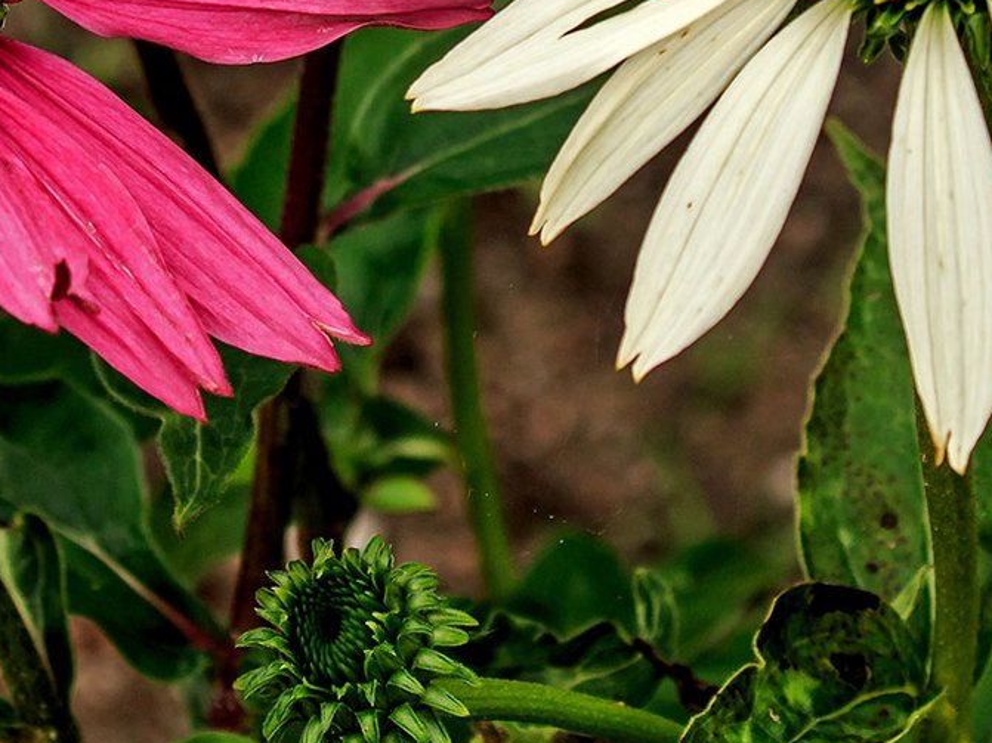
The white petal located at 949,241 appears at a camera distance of 28.1 centimetres.
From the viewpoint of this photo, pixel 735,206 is 28.8 centimetres away.
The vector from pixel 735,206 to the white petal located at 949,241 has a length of 1.9 centimetres.
